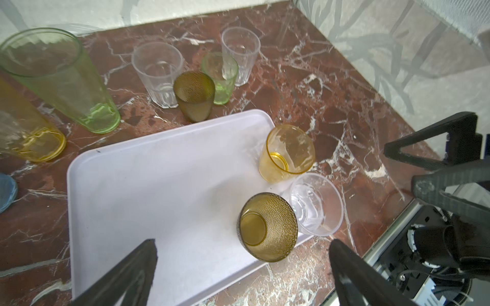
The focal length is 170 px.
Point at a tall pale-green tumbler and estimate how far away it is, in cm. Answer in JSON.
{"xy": [45, 59], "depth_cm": 23.8}
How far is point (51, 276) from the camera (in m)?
0.235
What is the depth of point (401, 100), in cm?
53.6
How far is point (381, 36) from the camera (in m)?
0.519
